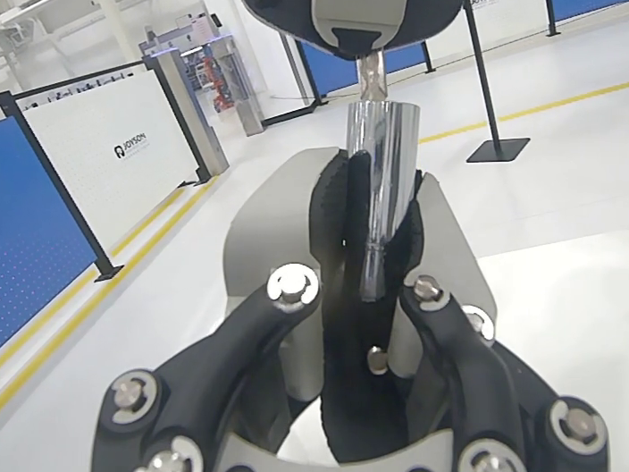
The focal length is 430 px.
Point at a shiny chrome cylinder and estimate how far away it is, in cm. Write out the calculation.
Position in the image: (383, 129)
Opposite edges: (376, 299), (384, 100)
Size in the image = sqrt((384 - 376)**2 + (299 - 100)**2) = 199 px
Real size ~ 4.9 cm
Distance from the camera = focal length * real size / size in the image = 430 * 4.9 / 199 = 10.6 cm
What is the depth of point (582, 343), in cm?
39.4
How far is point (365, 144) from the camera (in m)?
0.107
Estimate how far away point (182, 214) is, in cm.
329.4
